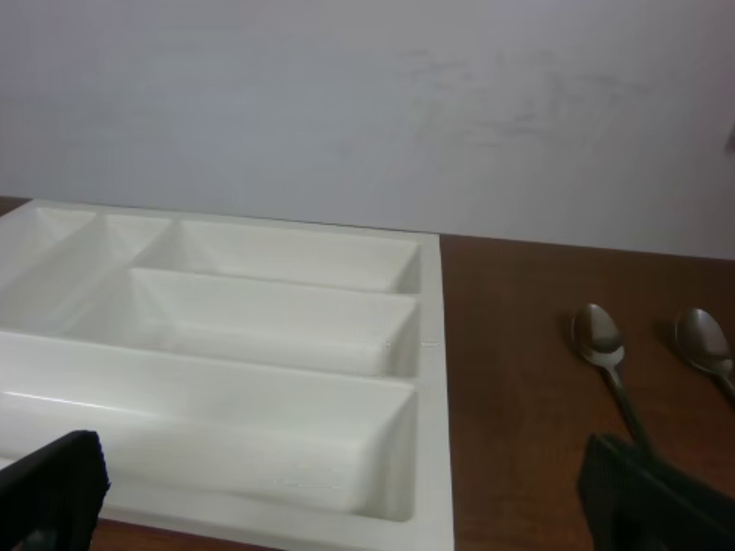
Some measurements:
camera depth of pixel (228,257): 500 mm
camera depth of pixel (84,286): 452 mm
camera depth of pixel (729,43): 518 mm
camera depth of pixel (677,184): 583 mm
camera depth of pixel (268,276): 504 mm
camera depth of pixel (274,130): 587 mm
